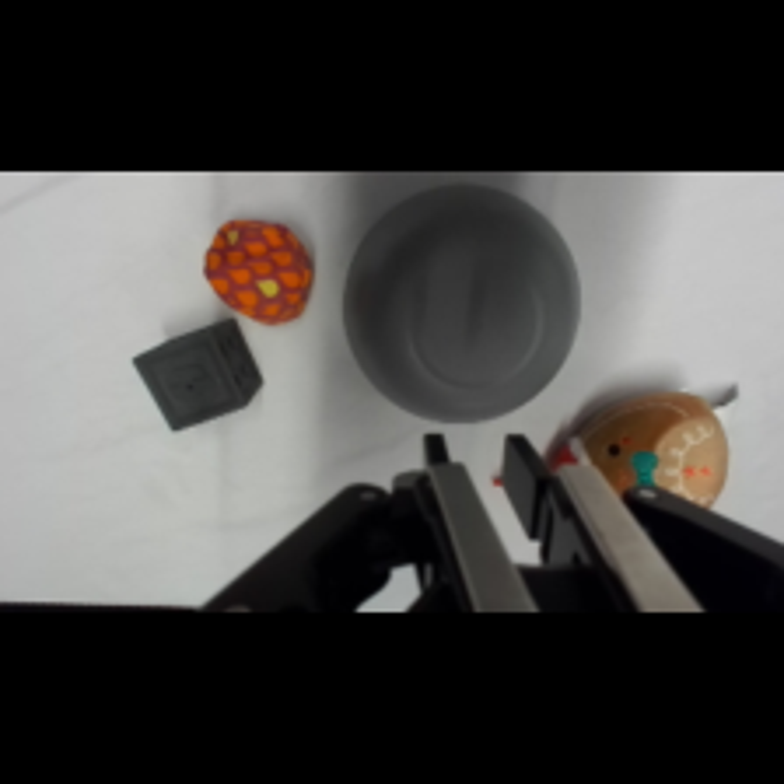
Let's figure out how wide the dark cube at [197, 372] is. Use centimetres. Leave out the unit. 6.9
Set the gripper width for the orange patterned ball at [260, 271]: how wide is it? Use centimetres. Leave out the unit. 6.5
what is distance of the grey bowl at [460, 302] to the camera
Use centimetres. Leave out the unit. 26.2
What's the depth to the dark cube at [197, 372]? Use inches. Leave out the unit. 11.1
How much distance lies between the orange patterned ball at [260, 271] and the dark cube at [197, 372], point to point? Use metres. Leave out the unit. 0.080
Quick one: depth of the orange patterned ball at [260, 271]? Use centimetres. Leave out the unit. 26.7
